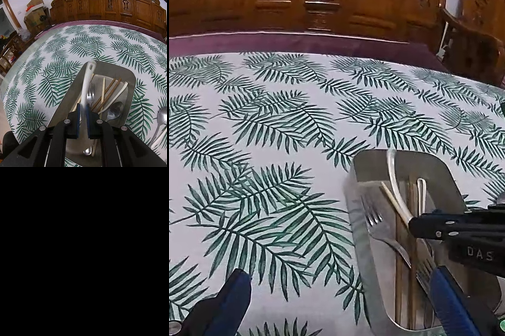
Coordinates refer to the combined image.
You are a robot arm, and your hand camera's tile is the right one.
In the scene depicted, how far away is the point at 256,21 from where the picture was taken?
3.743 ft

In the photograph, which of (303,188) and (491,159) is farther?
(491,159)

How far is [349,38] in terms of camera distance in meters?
1.159

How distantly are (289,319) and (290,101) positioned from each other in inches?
14.66

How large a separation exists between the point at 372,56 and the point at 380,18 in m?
0.324

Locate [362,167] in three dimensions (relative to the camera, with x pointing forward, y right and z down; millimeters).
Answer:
(339, 31, 0)

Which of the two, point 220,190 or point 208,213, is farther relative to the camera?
point 220,190

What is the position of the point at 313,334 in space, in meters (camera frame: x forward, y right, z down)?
(0.216, -0.022, 0.149)

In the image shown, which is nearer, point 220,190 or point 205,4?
point 220,190

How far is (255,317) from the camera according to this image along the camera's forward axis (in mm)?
220

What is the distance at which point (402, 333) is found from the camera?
0.189m

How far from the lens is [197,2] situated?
104.4 cm

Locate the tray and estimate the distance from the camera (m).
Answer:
(378, 298), 0.221 m

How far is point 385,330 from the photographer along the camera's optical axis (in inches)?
8.00

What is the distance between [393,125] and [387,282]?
0.948 ft

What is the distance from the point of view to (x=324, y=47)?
104.3cm

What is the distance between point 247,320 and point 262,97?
1.276 ft

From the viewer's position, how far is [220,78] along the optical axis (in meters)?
0.534
